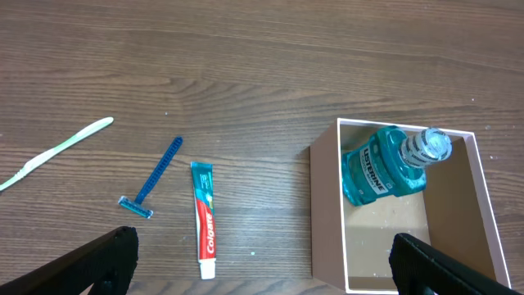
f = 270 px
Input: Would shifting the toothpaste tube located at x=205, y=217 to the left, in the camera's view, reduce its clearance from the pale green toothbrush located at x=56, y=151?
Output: Yes.
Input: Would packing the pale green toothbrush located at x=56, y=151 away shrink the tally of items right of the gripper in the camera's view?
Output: No.
